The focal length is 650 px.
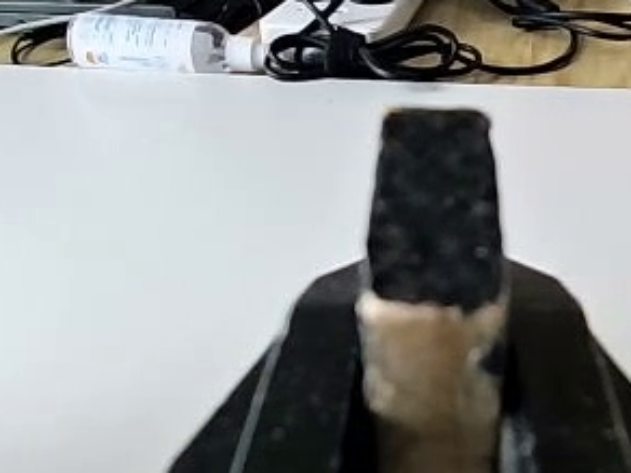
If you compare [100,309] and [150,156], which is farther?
[150,156]

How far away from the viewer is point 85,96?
44.0cm

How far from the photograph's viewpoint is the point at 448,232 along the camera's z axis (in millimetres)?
63

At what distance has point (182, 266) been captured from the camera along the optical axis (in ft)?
0.940

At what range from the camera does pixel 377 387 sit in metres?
0.065

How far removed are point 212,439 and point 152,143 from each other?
332 mm

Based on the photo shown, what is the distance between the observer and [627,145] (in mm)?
326

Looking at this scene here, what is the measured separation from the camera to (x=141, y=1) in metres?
0.540

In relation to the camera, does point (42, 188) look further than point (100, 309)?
Yes

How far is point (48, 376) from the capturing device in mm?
244

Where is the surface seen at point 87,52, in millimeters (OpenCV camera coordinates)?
(-149, -124, 477)

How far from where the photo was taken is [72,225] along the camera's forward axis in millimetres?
321

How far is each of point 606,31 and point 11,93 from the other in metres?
0.419

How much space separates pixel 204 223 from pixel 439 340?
258 millimetres

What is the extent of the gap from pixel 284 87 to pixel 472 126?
1.199 ft

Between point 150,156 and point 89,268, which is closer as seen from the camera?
point 89,268

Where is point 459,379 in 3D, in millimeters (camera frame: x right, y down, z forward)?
(14, 14, 62)

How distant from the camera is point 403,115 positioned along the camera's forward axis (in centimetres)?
7.6

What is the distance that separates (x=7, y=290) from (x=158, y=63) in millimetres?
225

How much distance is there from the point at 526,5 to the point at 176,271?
397 millimetres

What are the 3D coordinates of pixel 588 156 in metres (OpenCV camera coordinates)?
(0.141, -0.042, 0.322)
